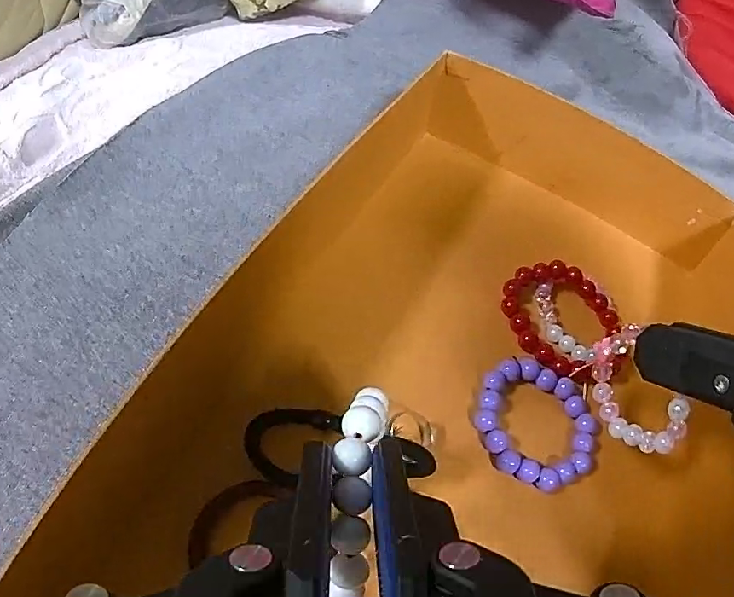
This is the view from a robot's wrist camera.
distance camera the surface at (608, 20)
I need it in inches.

About 17.1in.

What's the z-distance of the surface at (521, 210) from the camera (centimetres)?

About 28.9cm.

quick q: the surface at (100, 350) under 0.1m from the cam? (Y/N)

N.

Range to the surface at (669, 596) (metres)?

About 0.153m.

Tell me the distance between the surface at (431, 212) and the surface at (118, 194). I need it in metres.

About 0.169m.

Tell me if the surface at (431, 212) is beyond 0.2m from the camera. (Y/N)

Y.

